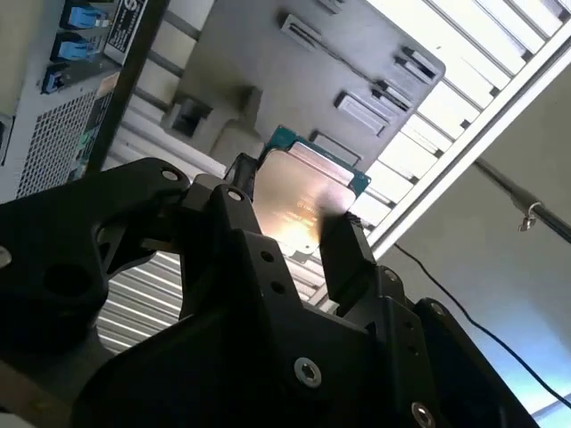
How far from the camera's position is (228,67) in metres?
0.340

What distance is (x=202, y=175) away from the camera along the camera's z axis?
0.125 meters

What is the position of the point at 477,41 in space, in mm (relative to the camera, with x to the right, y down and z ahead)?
(187, -167, 339)

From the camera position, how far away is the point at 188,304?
0.093 metres

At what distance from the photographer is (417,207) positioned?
1.418ft

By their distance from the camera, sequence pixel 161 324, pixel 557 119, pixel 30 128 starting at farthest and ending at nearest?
1. pixel 557 119
2. pixel 161 324
3. pixel 30 128

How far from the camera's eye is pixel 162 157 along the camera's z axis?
39.2 centimetres

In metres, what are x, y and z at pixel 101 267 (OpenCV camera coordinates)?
(-0.035, 0.010, 0.067)

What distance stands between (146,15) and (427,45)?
0.862 ft

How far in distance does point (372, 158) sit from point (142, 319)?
1.328ft

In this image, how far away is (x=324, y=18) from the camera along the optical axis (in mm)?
318

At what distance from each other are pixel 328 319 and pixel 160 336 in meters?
0.040

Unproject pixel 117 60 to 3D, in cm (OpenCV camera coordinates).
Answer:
(-15.3, -14.0, 32.0)

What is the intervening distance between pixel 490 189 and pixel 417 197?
3.755ft

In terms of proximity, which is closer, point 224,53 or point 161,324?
point 224,53

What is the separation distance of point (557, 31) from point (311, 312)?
1.337 ft

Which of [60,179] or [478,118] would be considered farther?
[478,118]

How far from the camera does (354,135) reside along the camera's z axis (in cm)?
37.6

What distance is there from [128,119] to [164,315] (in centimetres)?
29.5

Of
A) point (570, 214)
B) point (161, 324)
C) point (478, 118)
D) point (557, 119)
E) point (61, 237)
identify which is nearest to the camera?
point (61, 237)

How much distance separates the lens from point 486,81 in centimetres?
35.8

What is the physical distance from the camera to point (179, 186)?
4.09 inches

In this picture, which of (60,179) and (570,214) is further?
(570,214)
